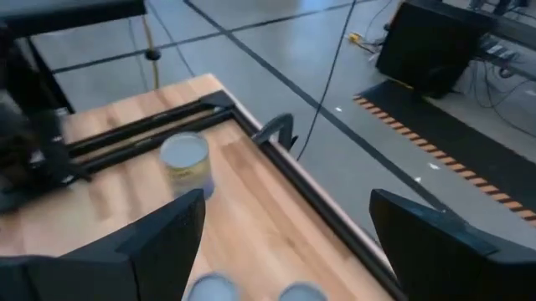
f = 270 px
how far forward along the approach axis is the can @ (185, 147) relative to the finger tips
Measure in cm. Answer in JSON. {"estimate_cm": 26.9}
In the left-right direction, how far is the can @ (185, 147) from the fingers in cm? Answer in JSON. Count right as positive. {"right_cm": -12.5}
